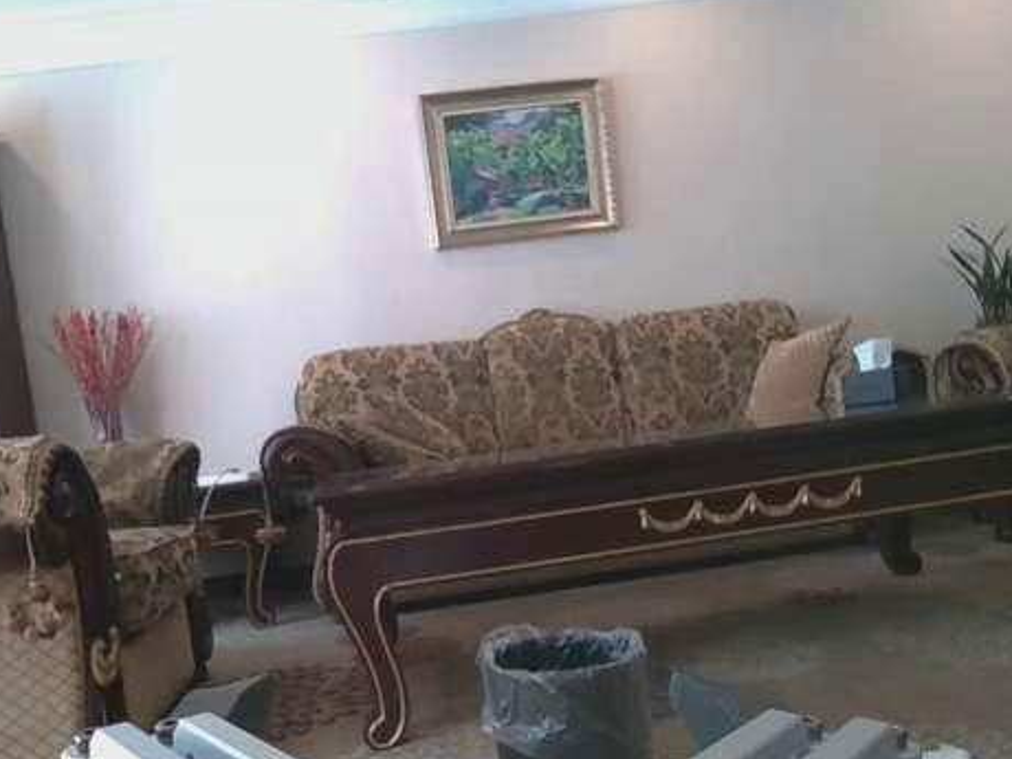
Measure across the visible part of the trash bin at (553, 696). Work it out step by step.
True span ~ 21.8 cm
Edges: (485, 696), (647, 696)
Apparent span = 647 - 485 = 162 px
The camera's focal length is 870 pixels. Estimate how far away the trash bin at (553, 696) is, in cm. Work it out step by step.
Distance from the camera = focal length * true span / apparent span = 870 * 21.8 / 162 = 117.1 cm
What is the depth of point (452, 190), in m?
3.700
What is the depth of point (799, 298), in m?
3.828
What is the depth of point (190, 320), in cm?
366.9
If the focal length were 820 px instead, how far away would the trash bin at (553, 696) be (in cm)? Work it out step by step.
Distance from the camera = focal length * true span / apparent span = 820 * 21.8 / 162 = 110.3 cm
